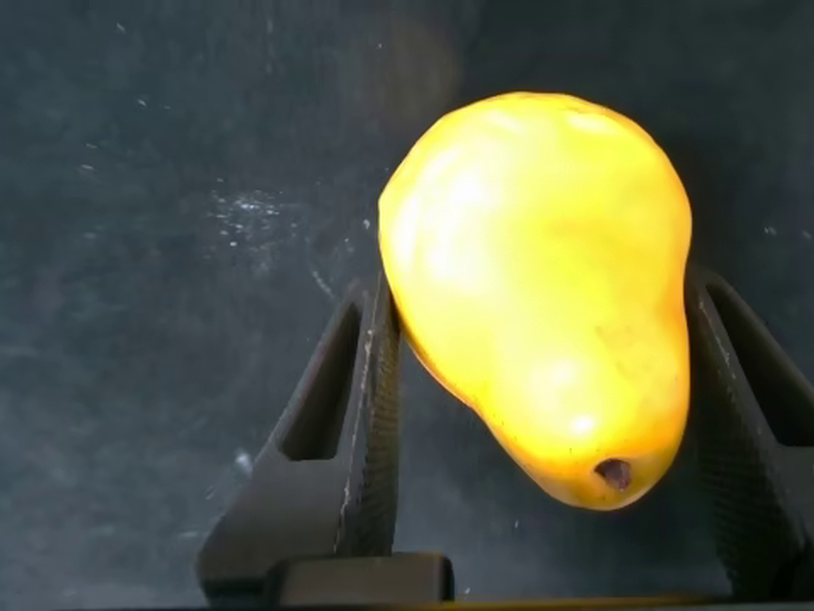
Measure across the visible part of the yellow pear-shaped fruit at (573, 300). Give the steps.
True span ≈ 5.0 cm
Edges: (394, 297), (682, 303)
Span in pixels = sqrt((682 - 394)^2 + (303 - 297)^2) = 288 px
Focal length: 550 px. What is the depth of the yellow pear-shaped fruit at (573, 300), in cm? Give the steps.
Distance = focal length * true span / span in pixels = 550 * 5.0 / 288 = 9.5 cm
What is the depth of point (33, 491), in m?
0.190
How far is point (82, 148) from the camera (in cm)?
14.5
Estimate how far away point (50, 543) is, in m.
0.201
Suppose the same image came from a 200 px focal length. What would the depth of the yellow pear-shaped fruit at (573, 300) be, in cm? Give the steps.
Distance = focal length * true span / span in pixels = 200 * 5.0 / 288 = 3.5 cm
